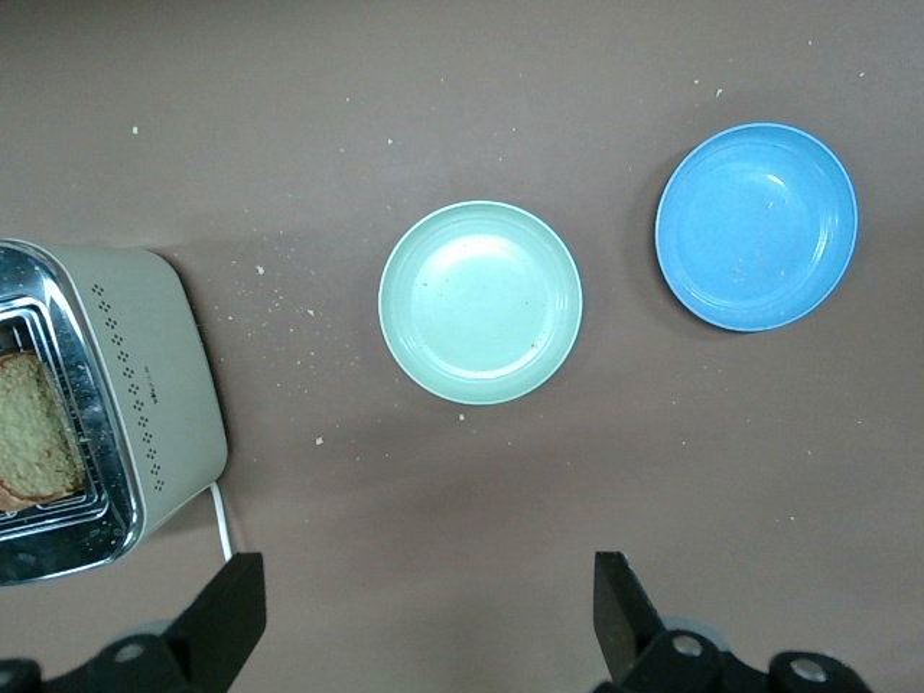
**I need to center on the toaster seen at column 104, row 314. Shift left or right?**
left

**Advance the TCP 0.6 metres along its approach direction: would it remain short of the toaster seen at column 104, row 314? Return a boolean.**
False

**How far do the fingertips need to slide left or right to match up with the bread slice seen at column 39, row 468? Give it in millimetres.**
left: 289

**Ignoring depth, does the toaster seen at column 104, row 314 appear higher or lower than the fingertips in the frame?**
Higher

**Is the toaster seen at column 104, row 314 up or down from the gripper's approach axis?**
up

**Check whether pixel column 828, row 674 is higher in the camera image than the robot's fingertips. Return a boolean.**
False

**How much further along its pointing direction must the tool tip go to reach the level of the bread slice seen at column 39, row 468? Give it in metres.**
0.221

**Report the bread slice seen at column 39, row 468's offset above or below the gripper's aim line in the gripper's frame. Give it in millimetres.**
down: 38

